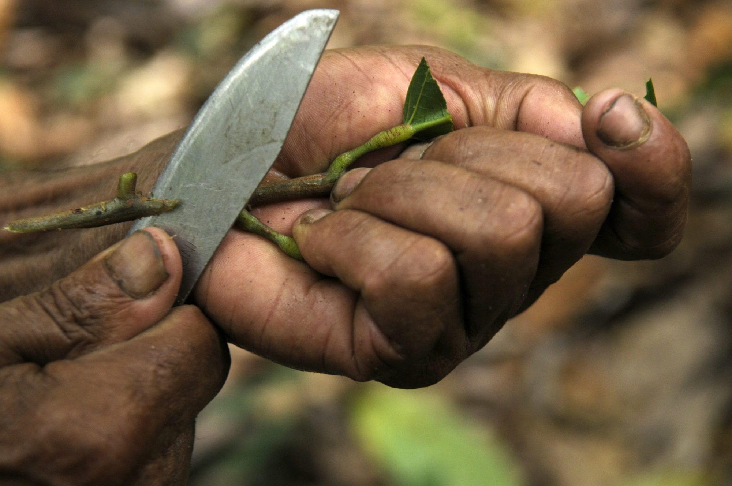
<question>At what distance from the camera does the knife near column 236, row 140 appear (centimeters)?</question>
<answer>Roughly 21.4 cm</answer>
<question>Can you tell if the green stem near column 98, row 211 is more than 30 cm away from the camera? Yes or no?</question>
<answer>No</answer>
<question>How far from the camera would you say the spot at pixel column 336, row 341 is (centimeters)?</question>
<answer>Roughly 21.4 cm</answer>
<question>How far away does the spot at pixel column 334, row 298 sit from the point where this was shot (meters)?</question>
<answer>Roughly 0.216 m</answer>
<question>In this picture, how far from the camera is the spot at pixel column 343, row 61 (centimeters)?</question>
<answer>Roughly 24.9 cm</answer>
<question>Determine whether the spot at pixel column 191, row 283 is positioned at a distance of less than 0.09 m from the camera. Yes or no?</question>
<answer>No</answer>
